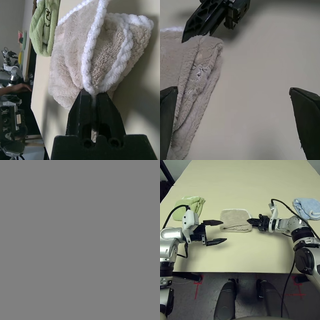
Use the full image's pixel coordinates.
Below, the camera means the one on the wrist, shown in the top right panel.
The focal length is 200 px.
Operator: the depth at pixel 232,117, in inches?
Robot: 8.2
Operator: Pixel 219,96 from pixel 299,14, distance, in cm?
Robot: 20.5
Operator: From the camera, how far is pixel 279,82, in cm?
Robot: 23.7
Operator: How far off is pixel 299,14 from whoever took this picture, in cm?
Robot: 33.3
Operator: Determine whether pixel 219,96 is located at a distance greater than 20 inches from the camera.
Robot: no
